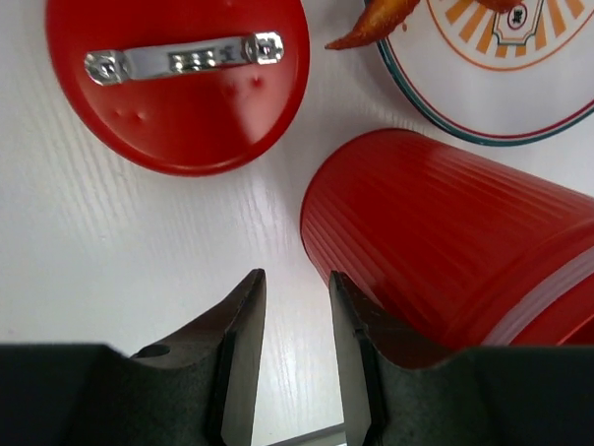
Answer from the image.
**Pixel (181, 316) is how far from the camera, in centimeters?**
Approx. 23.0 cm.

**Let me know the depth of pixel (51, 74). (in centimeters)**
Approx. 16.6 cm.

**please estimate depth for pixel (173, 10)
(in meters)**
Approx. 0.149 m.

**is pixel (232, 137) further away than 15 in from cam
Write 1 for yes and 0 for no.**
0

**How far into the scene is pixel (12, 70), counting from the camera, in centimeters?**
Approx. 16.2 cm.

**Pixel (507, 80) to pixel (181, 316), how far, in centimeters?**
Approx. 23.6 cm.

